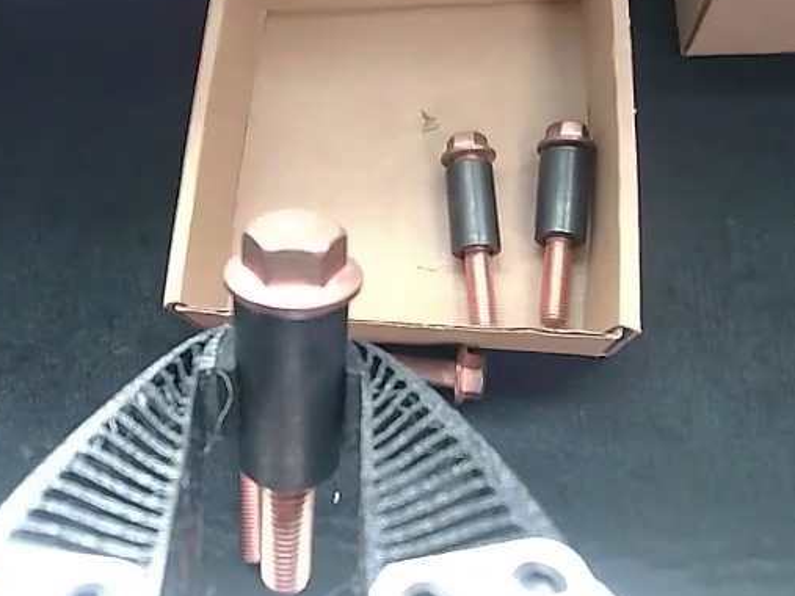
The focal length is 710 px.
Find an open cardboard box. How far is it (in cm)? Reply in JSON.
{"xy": [416, 41], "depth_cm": 29.7}
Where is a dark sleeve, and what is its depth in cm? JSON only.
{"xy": [290, 355], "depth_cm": 11.2}
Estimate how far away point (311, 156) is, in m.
0.291
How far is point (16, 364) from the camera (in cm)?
29.3
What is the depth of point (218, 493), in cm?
26.3
